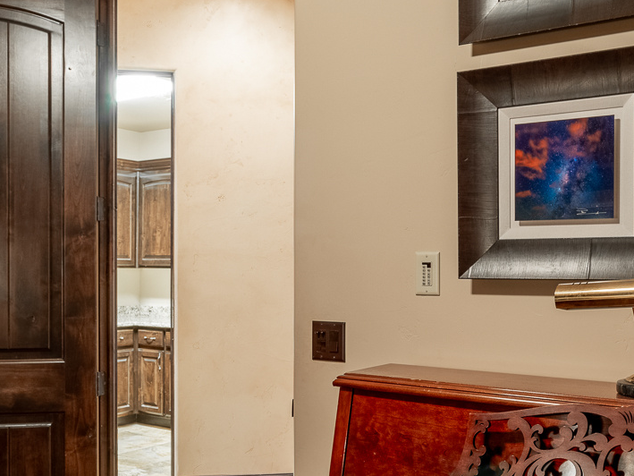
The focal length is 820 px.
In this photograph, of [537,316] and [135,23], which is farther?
[135,23]

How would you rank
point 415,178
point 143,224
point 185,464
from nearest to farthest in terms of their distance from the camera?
point 415,178 < point 185,464 < point 143,224

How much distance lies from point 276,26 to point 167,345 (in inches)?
115

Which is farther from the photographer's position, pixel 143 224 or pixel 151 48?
pixel 143 224

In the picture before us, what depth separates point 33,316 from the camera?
2898mm

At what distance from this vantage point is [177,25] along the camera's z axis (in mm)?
4381

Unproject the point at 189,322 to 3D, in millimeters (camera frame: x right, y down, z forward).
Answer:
(-675, 452, 4328)

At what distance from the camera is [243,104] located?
4.43 meters

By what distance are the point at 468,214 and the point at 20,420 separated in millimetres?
1768

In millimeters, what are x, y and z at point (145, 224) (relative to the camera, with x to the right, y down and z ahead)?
(-1408, -103, 6761)

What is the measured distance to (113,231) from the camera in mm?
3058

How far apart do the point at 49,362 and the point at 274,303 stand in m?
1.70

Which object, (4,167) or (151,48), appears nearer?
(4,167)

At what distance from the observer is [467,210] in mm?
2138

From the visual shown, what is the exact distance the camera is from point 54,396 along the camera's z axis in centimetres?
287

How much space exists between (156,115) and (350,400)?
555 centimetres

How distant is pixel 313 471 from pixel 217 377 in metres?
1.95

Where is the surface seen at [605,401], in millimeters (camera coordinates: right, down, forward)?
(554, 316, 1573)

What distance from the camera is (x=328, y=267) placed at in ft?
8.00

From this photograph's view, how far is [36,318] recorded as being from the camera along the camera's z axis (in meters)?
2.90

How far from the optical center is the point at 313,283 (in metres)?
2.47

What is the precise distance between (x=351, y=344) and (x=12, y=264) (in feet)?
4.25

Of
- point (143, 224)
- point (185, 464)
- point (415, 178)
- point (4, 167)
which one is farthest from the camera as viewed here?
point (143, 224)
